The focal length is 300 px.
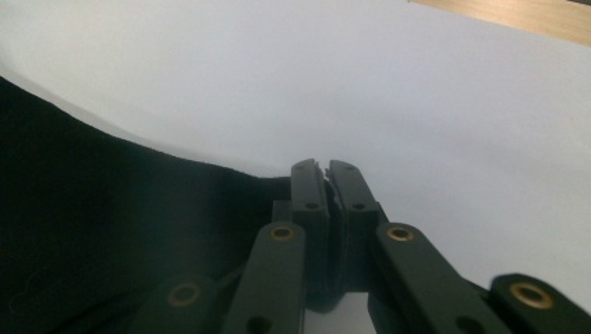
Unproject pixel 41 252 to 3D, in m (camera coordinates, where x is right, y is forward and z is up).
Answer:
(-0.110, 0.130, -0.037)

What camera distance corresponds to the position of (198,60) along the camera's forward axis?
217mm

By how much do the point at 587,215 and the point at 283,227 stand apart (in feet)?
0.537

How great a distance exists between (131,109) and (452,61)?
0.217 metres

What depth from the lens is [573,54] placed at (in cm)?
20.8

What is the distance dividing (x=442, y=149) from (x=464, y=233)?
49 millimetres

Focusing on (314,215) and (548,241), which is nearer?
(314,215)

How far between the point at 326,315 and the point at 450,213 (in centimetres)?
8.3

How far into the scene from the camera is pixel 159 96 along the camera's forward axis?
0.652ft

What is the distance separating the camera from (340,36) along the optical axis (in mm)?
226

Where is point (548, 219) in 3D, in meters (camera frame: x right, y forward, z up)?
(0.124, 0.147, -0.026)

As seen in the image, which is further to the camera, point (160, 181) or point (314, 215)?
point (160, 181)

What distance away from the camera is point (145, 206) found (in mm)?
146

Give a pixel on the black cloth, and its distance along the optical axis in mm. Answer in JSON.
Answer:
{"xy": [91, 230], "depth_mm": 138}

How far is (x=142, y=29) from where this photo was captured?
238 mm

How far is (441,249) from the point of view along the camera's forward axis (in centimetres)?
14.1

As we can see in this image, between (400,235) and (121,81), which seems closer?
(400,235)

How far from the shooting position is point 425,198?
155 millimetres
